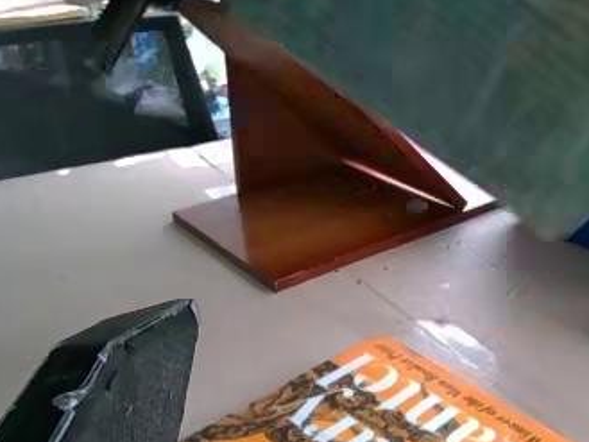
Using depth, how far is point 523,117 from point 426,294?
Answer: around 20.9cm
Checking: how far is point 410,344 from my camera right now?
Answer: around 41.1cm
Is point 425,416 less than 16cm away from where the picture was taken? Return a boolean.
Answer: false
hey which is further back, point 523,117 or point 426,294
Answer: point 426,294
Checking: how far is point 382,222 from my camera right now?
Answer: around 55.1cm
